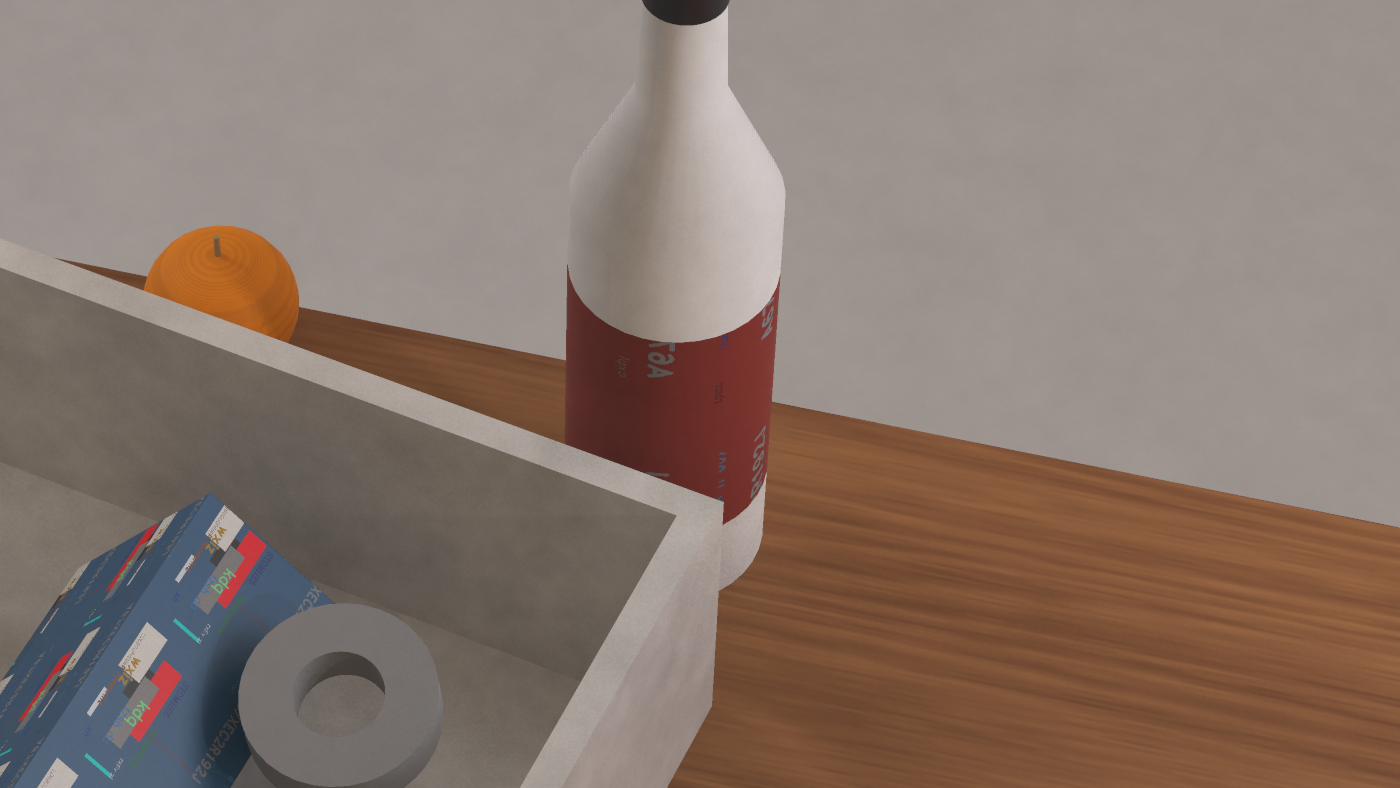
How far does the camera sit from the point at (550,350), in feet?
9.9 ft.

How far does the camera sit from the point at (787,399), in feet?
9.8 ft.

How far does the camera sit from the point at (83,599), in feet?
5.3 ft.

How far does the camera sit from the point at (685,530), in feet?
5.2 ft.

